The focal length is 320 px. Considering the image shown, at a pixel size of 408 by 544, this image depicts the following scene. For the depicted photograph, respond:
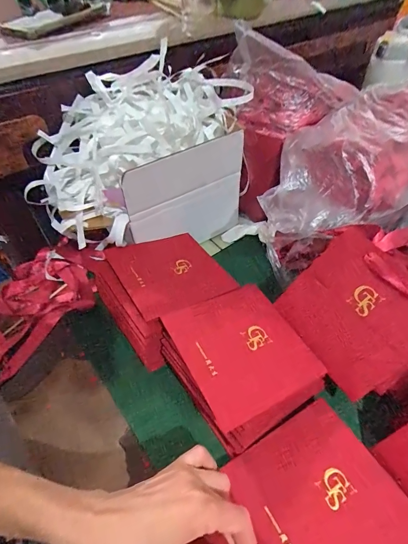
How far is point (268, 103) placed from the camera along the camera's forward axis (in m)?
0.470

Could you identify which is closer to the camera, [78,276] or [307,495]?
[307,495]

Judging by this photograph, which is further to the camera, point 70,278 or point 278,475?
point 70,278

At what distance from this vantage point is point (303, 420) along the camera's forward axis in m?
0.346

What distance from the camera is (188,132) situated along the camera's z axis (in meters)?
0.407

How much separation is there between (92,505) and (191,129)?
1.336ft

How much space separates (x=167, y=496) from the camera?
0.785ft

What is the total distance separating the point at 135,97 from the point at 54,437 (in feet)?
1.447

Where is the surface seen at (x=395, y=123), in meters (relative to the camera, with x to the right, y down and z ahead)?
(0.257, -0.200, 0.424)

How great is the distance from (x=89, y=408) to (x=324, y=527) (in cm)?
27.0

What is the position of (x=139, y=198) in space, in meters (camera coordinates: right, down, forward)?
(-0.085, -0.096, 0.416)

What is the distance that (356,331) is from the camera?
0.351 m

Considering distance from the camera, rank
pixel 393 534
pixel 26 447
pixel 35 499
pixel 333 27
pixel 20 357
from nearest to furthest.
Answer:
1. pixel 35 499
2. pixel 393 534
3. pixel 26 447
4. pixel 20 357
5. pixel 333 27

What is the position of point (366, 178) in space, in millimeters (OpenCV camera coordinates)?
(199, -114, 387)

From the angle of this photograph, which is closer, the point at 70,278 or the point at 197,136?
the point at 197,136

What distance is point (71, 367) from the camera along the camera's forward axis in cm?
41.3

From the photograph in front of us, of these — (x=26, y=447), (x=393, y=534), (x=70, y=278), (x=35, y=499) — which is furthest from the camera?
(x=70, y=278)

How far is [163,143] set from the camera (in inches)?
16.12

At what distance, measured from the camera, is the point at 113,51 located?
0.461 m

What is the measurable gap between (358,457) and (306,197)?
28.4 centimetres

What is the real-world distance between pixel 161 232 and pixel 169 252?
38mm

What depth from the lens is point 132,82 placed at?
40.5 cm

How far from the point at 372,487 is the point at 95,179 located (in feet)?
1.477
